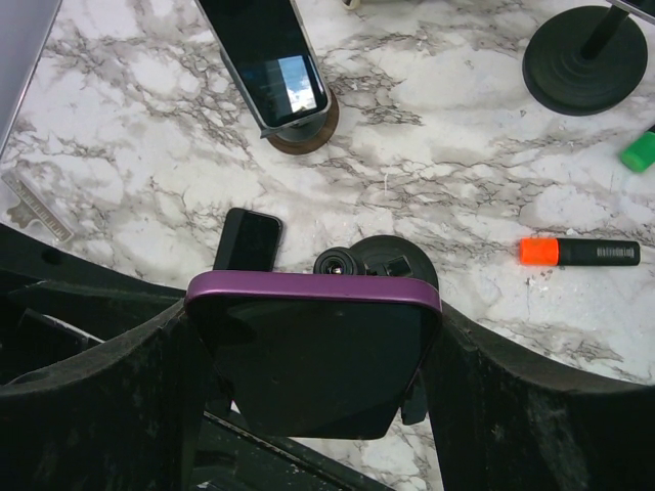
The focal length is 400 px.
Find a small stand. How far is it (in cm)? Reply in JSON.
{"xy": [585, 60], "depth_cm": 39.4}
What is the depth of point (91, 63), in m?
0.549
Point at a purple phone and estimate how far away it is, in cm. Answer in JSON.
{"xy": [319, 353], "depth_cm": 12.7}
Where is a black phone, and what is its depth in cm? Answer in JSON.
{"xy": [251, 234], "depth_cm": 46.2}
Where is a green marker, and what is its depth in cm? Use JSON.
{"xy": [638, 158], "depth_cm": 37.8}
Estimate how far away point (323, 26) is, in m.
0.480
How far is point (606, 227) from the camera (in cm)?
39.4
